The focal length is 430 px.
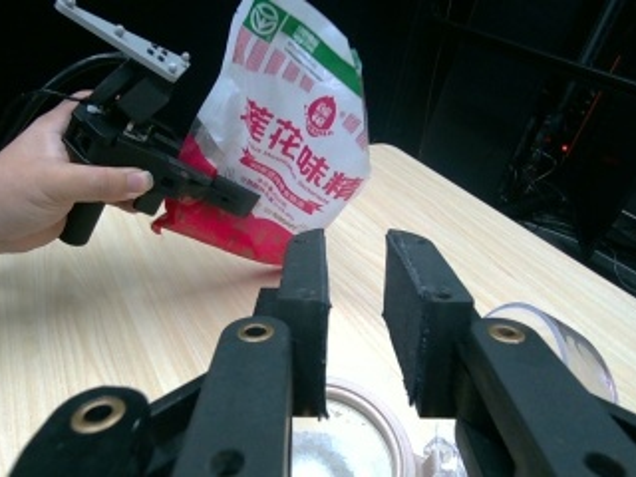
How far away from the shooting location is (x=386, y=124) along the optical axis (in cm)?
156.1

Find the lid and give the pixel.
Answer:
(559, 344)

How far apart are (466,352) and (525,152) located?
1942 millimetres

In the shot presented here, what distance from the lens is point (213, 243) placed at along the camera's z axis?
361mm

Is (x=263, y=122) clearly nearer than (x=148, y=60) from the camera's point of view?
No

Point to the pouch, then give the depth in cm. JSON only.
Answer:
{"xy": [291, 128], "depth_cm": 30.5}

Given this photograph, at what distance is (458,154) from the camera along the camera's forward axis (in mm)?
1615

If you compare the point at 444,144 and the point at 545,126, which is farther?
the point at 545,126

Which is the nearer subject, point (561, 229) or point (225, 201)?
point (225, 201)

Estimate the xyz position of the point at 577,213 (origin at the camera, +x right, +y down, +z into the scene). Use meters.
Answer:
(1.057, -0.101, 1.745)

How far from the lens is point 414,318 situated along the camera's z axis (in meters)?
0.080

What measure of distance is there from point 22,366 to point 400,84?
1.410 metres

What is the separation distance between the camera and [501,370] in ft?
0.199

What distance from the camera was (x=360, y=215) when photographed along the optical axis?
536 millimetres

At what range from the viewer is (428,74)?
4.860 ft

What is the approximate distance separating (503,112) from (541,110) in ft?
1.218

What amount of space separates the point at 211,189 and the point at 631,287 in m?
1.876

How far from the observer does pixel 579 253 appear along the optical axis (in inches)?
63.24

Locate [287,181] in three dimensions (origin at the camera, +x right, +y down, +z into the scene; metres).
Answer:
(-0.023, -0.043, 0.331)

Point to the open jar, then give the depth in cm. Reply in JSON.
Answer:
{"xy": [346, 438], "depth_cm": 20.8}
